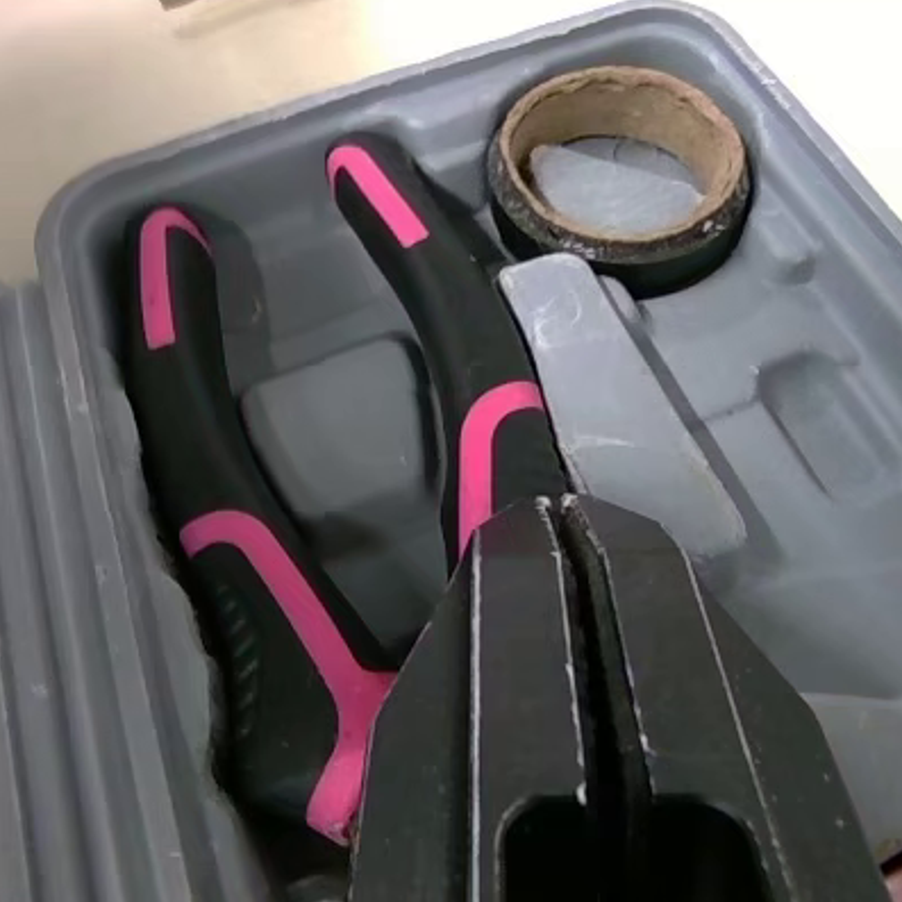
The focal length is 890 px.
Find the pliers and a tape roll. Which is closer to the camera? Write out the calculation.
Pliers: at (305, 673), depth ≈ 10.5 cm
Tape roll: at (610, 101), depth ≈ 14.6 cm
Compare the depths: 10.5 < 14.6
Closer to the camera: pliers
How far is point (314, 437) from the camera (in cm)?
12.6
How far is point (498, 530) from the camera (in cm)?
9.0
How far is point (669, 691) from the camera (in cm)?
6.3
